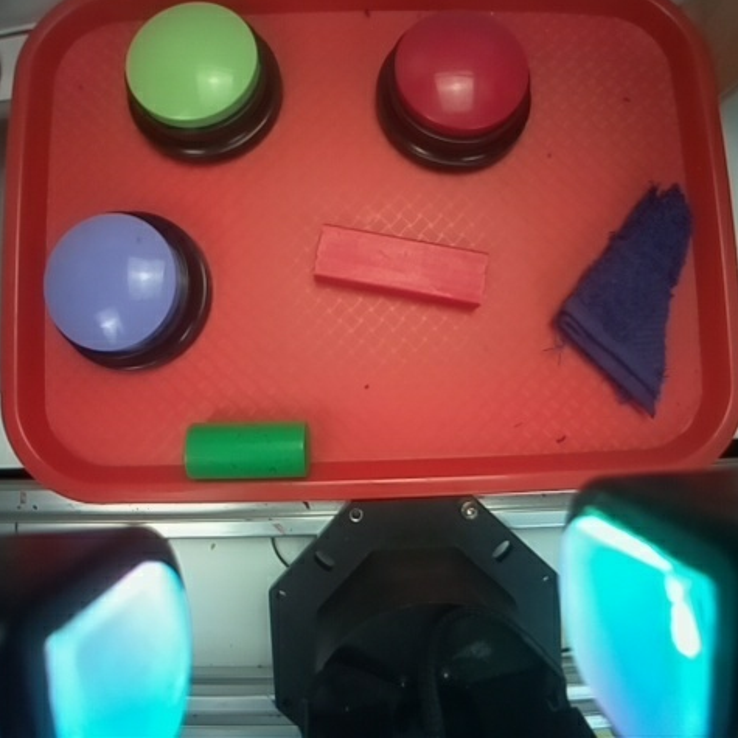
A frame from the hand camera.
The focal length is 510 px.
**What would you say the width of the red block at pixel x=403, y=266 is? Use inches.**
Close to 1.2 inches.

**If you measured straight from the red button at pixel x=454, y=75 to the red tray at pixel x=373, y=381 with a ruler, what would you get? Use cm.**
The distance is about 16.5 centimeters.

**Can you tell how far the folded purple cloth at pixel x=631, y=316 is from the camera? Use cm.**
Depth: 28.4 centimeters.

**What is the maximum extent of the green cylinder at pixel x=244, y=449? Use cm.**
It comes to about 6.3 centimeters.

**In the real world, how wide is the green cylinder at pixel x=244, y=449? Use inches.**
roughly 1.1 inches

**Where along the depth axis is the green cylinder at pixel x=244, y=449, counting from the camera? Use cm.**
Depth: 25.6 centimeters.

